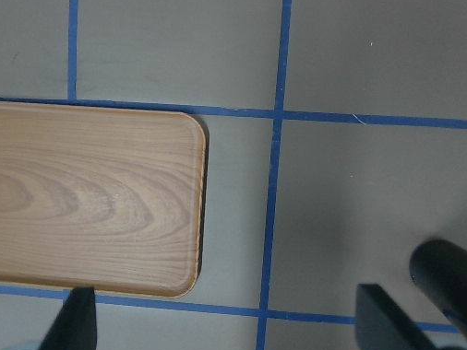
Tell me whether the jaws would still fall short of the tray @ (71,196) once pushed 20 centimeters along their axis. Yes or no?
yes
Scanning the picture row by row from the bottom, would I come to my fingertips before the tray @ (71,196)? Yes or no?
yes
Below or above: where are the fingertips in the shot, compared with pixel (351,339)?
above
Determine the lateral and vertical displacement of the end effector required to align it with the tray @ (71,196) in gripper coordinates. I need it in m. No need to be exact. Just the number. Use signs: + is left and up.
0.16, -0.05
